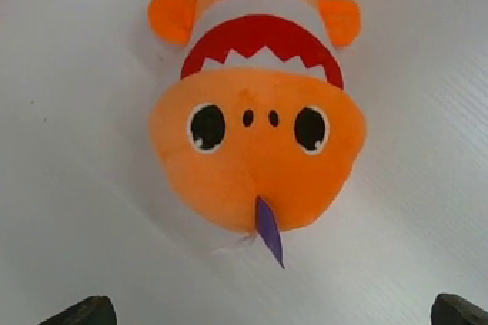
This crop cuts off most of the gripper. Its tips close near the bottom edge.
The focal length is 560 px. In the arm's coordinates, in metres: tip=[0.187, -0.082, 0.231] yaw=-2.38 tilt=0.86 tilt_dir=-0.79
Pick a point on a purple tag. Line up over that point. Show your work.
Purple tag: at (267, 230)
Going straight down, the gripper lands at: (283, 263)
Gap right in the image ≈ -0.007 m
Gap up in the image ≈ 0.022 m
Image right, in the arm's axes = (cos(yaw), sin(yaw)) = (cos(-2.38), sin(-2.38)) = (-0.724, -0.690)
Image up, in the arm's axes = (-sin(yaw), cos(yaw)) = (0.690, -0.724)
Move = gap right × image right + gap up × image up = -0.007 × (-0.724, -0.690) + 0.022 × (0.690, -0.724) = (0.020, -0.011) m
Target = tip + move = (0.187, -0.082) + (0.020, -0.011) = (0.207, -0.093) m
Distance to move = √(0.020² + (-0.011)²) = 0.023 m
Lined up to begin with (within 0.02 m)? 0.023 ≥ 0.02, so no
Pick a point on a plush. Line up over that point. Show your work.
Plush: at (257, 124)
Going straight down, the gripper lands at: (283, 263)
Gap right in the image ≈ -0.010 m
Gap up in the image ≈ 0.073 m
Image right, in the arm's axes = (cos(yaw), sin(yaw)) = (cos(-2.38), sin(-2.38)) = (-0.724, -0.690)
Image up, in the arm's axes = (-sin(yaw), cos(yaw)) = (0.690, -0.724)
Move = gap right × image right + gap up × image up = -0.010 × (-0.724, -0.690) + 0.073 × (0.690, -0.724) = (0.058, -0.046) m
Target = tip + move = (0.187, -0.082) + (0.058, -0.046) = (0.245, -0.128) m
Distance to move = √(0.058² + (-0.046)²) = 0.074 m
Lined up to begin with (within 0.02 m)? 0.074 ≥ 0.02, so no
